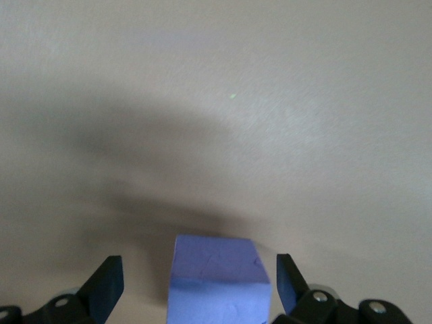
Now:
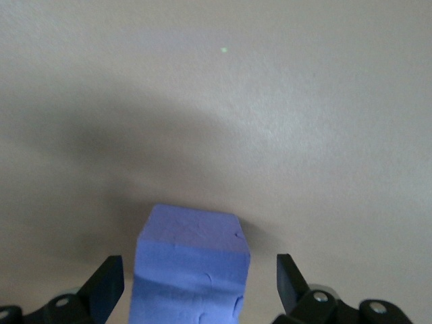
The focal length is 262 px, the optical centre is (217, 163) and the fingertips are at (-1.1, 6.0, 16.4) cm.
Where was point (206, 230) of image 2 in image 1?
[228, 260]
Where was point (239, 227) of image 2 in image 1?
[256, 253]
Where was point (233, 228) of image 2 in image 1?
[251, 255]
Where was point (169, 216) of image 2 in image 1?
[192, 248]
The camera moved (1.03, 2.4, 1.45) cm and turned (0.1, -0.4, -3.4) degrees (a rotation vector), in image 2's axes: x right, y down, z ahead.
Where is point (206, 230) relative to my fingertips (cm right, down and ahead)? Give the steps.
In image 1: (228, 260)
Lens distortion: small
Corrected for the turn = (228, 260) rotated by (-0.1, 0.4, 3.4) degrees = (224, 261)
Disparity in y = 261 - 230 = 31 px
Pixels from centre = 261 - 163 = 98 px
Depth = (focal length * move down - pixels from centre * move ahead) / disparity = (262 * 2.4 - 98 * 1.45) / 31 = (628.8 - 142.1) / 31 = 486.7 / 31 = 15.7 cm
Right of the camera = (x - centre x) * depth / focal length = (206 - 217) * 15.7 / 262 = -0.7 cm
Down from the camera = (y - centre y) * depth / focal length = (230 - 163) * 15.7 / 262 = 4.0 cm
From the fingertips = (right, down, depth) - fingertips = (-0.7, 4.0, 15.7) - (-1.1, 6.0, 16.4) = (0.4, -2.0, -0.7) cm
Would closing now pinch that exact spot? no
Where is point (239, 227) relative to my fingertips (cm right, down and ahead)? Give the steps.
In image 1: (256, 253)
Lens distortion: small
Corrected for the turn = (256, 253) rotated by (-0.1, 0.4, 3.4) degrees = (252, 256)
Disparity in y = 256 - 227 = 29 px
Pixels from centre = 256 - 163 = 93 px
Depth = (focal length * move down - pixels from centre * move ahead) / disparity = (262 * 2.4 - 93 * 1.45) / 29 = (628.8 - 134.85) / 29 = 493.95 / 29 = 17.0 cm
Right of the camera = (x - centre x) * depth / focal length = (239 - 217) * 17.0 / 262 = 1.4 cm
Down from the camera = (y - centre y) * depth / focal length = (227 - 163) * 17.0 / 262 = 4.2 cm
From the fingertips = (right, down, depth) - fingertips = (1.4, 4.2, 17.0) - (-1.1, 6.0, 16.4) = (2.5, -1.8, 0.6) cm
Would closing now pinch that exact spot? maybe
